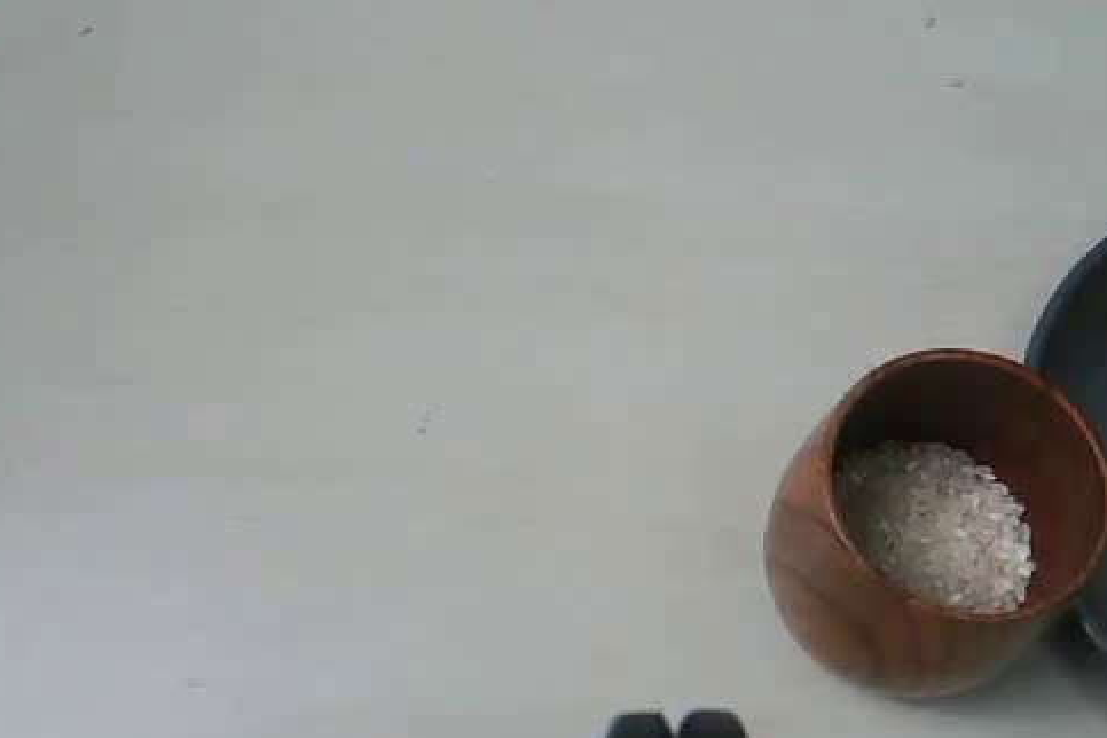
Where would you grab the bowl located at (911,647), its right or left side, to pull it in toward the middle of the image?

Left

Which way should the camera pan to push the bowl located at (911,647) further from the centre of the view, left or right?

Left

